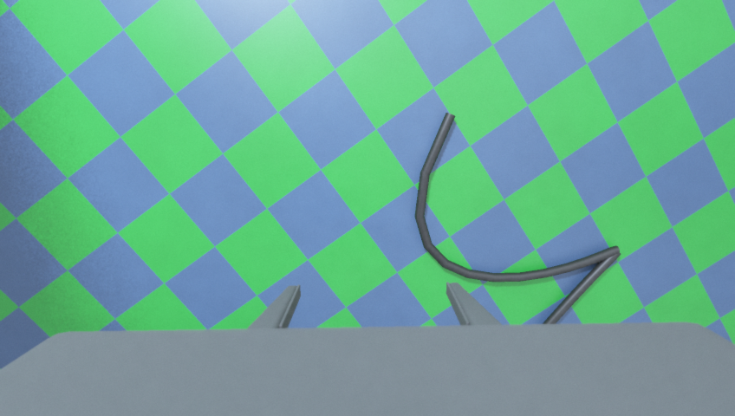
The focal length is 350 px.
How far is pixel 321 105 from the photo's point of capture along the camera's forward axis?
22.5 cm

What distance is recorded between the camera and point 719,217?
0.833ft

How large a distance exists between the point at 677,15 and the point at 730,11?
0.035 metres

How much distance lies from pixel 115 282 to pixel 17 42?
0.157m

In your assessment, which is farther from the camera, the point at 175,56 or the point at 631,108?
the point at 631,108

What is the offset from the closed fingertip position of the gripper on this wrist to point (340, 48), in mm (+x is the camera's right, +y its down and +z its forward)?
(-19, -127, 95)

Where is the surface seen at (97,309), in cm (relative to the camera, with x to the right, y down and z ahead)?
(-18.9, 7.1, 24.6)

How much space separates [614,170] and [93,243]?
0.358 m

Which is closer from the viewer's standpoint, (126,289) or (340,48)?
(340,48)

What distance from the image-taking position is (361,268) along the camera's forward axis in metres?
0.249

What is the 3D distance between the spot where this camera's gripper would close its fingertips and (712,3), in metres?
0.287

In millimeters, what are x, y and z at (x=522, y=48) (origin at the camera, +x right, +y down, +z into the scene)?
(98, -101, 223)

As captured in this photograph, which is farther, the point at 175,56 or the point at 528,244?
the point at 528,244

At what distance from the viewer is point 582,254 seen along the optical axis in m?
0.255

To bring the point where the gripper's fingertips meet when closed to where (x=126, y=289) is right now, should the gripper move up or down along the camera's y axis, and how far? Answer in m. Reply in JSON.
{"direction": "down", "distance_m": 0.028}

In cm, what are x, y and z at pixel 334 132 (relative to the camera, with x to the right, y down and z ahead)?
(-2.2, -4.9, 22.8)

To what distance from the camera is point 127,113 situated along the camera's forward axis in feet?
0.722

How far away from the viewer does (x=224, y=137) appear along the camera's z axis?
0.226 metres

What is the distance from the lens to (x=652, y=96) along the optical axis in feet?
0.766

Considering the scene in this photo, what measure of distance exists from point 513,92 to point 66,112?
0.927ft

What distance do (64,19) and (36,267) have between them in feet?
0.527

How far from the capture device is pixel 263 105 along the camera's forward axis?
223mm

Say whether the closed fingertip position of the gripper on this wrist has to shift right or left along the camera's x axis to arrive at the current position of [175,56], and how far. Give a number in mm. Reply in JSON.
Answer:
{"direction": "left", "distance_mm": 119}

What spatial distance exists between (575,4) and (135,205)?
310 mm

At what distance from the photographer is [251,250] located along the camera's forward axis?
0.242 meters
